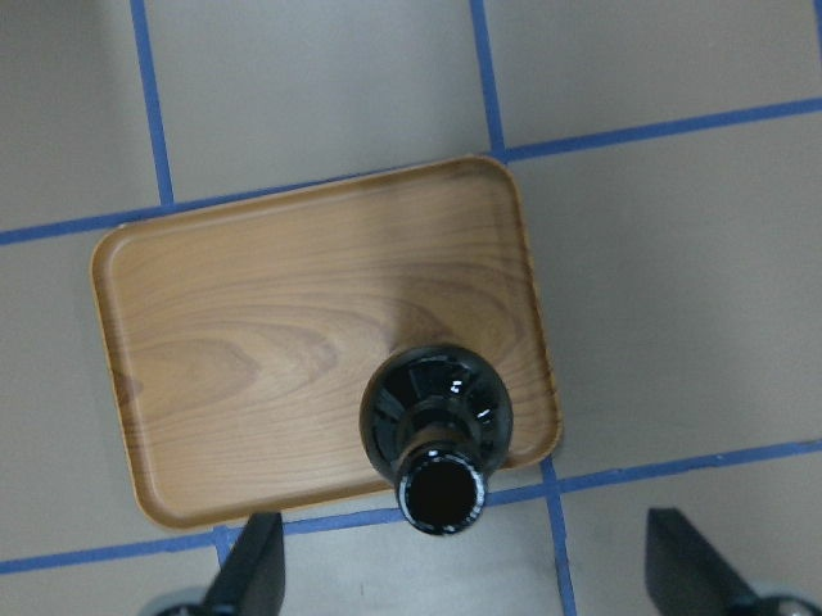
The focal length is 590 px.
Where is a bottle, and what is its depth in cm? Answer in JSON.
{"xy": [434, 411], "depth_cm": 26.9}
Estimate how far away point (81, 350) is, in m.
0.439
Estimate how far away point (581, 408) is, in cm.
43.5
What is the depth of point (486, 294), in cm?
43.2
